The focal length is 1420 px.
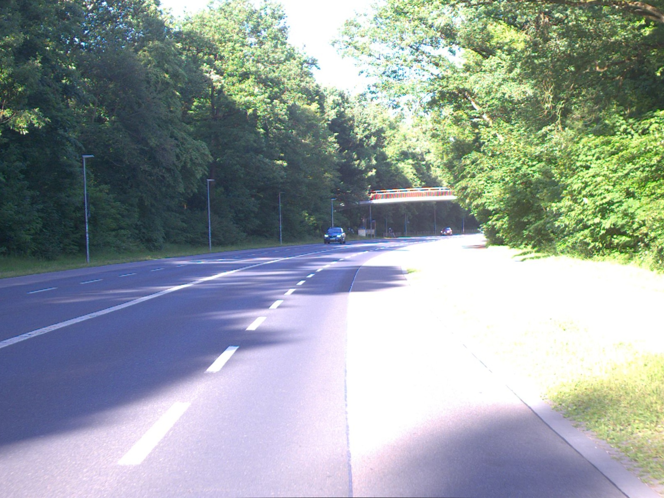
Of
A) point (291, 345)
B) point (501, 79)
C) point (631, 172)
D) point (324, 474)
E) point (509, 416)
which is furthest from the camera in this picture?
point (501, 79)

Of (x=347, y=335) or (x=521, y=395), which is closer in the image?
(x=521, y=395)

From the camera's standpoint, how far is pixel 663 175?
134 ft

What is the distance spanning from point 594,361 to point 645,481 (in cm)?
698

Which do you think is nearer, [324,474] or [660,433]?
[324,474]

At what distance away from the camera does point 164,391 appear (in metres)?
13.4

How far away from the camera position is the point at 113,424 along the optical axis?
11085 millimetres

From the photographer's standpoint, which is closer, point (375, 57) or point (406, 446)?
point (406, 446)

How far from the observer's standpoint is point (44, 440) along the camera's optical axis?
34.3 feet

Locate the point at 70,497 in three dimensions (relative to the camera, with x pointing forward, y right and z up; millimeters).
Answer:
(8263, -1515, -1433)

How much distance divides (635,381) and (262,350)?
19.0ft

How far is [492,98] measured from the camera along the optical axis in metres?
76.3

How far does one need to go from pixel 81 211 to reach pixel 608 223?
112ft

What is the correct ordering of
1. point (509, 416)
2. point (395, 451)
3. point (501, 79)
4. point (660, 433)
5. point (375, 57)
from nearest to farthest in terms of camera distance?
1. point (395, 451)
2. point (660, 433)
3. point (509, 416)
4. point (501, 79)
5. point (375, 57)

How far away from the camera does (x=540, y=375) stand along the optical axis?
14892mm

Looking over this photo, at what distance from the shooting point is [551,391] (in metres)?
13.6

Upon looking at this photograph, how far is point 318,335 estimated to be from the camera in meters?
20.3

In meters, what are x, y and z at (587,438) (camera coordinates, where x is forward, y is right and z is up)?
(10.72, 1.93, -1.42)

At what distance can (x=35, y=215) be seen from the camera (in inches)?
2539

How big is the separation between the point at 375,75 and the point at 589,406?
6541 centimetres

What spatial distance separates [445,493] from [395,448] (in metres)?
1.74

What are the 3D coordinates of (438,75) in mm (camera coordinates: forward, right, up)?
(79009, 5926, 9568)

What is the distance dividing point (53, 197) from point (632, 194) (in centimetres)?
3417
